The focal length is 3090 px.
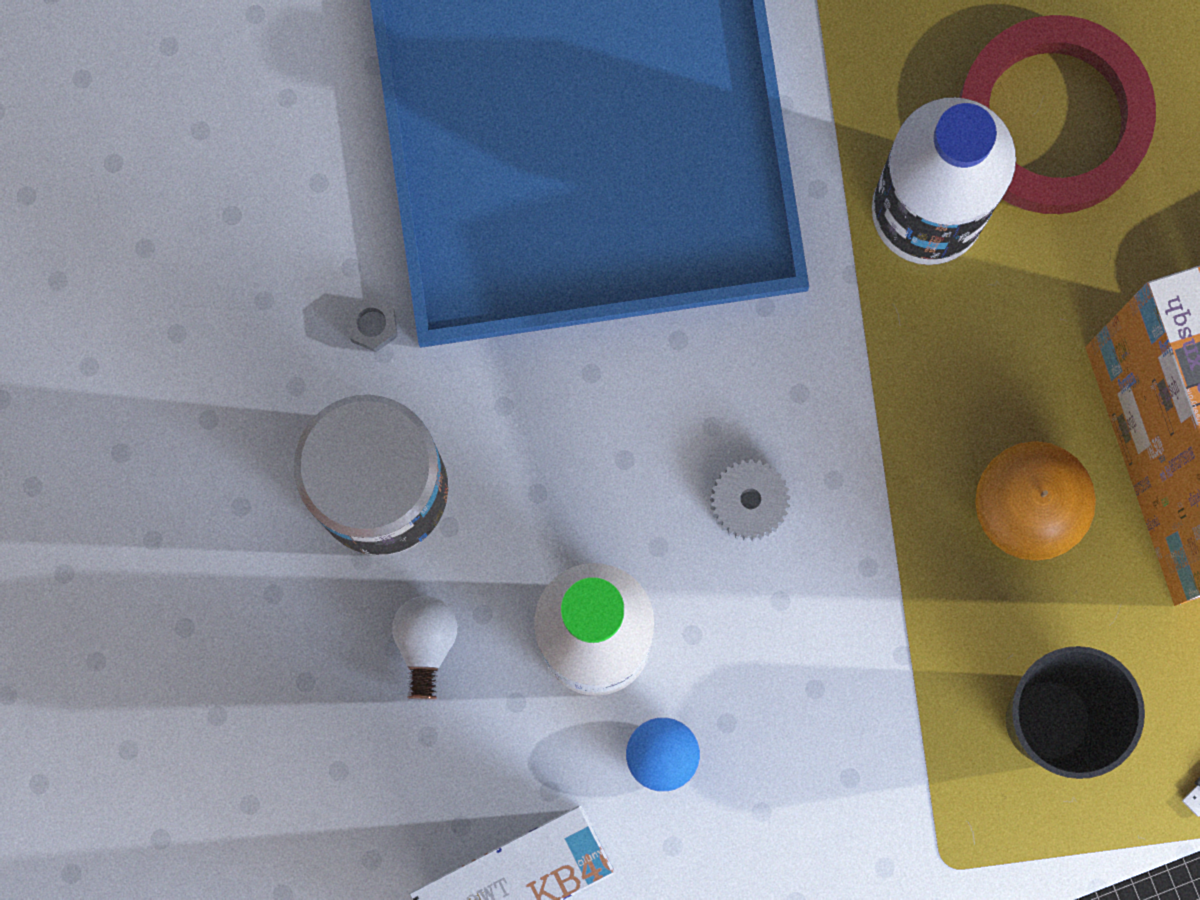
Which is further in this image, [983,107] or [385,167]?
[385,167]

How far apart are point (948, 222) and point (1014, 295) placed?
12.7 centimetres

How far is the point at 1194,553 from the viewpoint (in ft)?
5.204

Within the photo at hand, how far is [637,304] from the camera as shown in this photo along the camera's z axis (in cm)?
168.7

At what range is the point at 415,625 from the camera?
1.647m

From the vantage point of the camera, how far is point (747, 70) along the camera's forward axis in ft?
5.630

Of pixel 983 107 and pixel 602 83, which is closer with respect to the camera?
pixel 983 107

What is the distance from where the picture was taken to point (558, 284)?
1.701 metres

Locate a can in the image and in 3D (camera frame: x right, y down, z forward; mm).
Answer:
(371, 474), at (-117, 13, 1581)

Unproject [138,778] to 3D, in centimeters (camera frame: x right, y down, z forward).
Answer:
(-25.0, 17.8, 167.2)

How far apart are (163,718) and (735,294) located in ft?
1.271

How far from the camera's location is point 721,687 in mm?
1676

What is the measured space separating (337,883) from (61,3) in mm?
513

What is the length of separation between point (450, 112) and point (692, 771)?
0.389 meters

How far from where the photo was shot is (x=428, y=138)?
1.712 metres

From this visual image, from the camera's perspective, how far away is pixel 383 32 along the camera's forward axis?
5.600 ft

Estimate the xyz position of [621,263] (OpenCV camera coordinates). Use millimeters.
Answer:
(12, -103, 1703)
